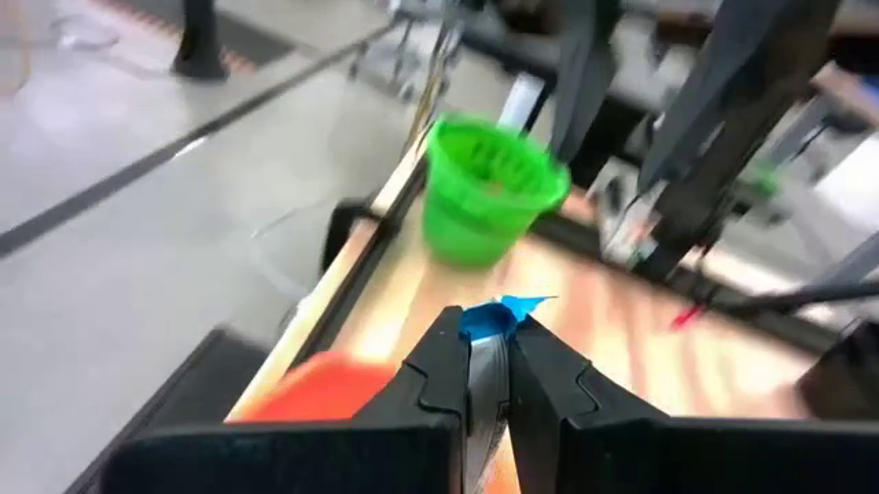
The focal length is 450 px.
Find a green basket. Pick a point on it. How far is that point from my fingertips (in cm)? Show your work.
Where the fingertips would meet: pixel (484, 329), depth ≈ 11.0 cm
Green basket: pixel (504, 172), depth ≈ 58.6 cm
Forward = object depth - fingertip depth = 58.6 - 11.0 = 47.6 cm
Right of the fingertips ≈ 7.0 cm
Down from the fingertips ≈ -12.3 cm
Straight-line distance = sqrt(forward^2 + right^2 + down^2) = sqrt(47.6^2 + 7.0^2 + (-12.3)^2) = 49.7 cm
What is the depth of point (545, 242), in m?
0.65
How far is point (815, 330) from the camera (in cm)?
68.0
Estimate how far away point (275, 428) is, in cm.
3.5
